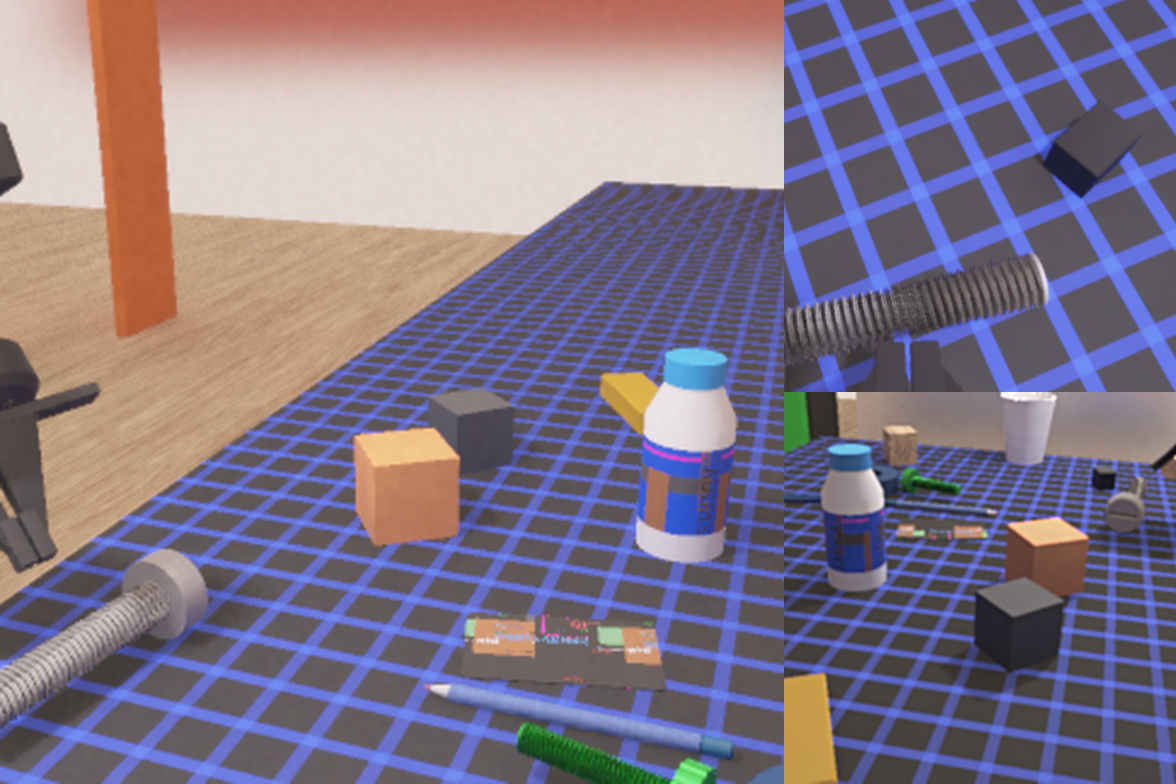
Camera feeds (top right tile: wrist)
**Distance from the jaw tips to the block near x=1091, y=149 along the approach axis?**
~0.072 m

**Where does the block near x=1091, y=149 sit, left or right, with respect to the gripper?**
right

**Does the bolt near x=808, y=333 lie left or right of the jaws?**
left

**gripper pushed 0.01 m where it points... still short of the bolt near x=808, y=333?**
yes

